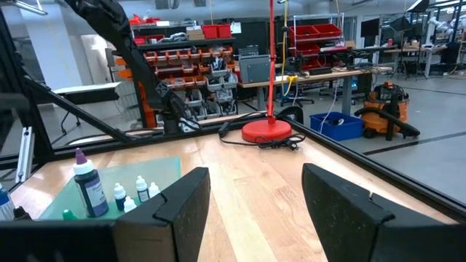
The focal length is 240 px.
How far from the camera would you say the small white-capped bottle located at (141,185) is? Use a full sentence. The camera sees the small white-capped bottle located at (141,185) at a depth of 42.3 cm.
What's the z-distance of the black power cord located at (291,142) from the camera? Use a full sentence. The range from the camera to the black power cord located at (291,142) is 58.4 cm.
